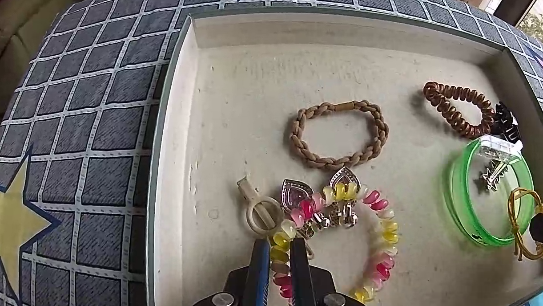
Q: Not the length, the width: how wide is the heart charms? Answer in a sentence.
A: I'd put it at 15 mm.
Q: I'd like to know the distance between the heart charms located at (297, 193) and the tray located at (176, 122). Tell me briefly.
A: Straight line: 80 mm.
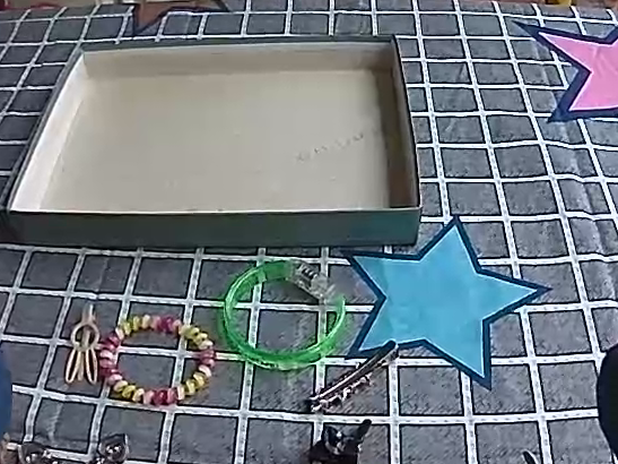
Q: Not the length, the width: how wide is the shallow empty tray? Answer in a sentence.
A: I'd put it at 302 mm.
